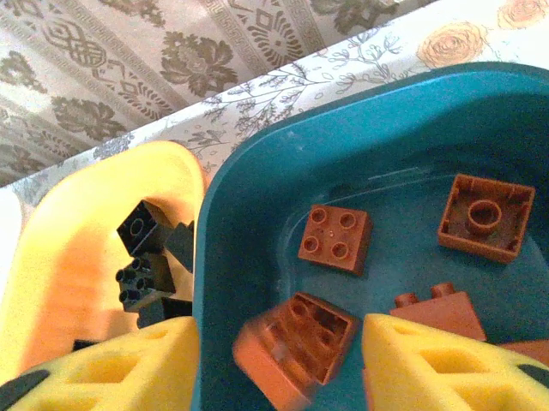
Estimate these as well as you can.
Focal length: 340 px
### Suppose the brown lego at (486, 213) and the brown-orange lego at (290, 366) switched positions. On which side of the brown lego at (486, 213) would the brown-orange lego at (290, 366) then be, left or right?
A: right B: left
A

### If the brown-orange lego at (290, 366) rolls and bumps the brown lego at (486, 213), does the brown lego at (486, 213) get pushed right or left as the camera sees it?
A: left B: right
B

### With x increasing rightward, is the step dx from the image centre to the dark teal tray at (382, 151) positive?
A: yes B: no
A

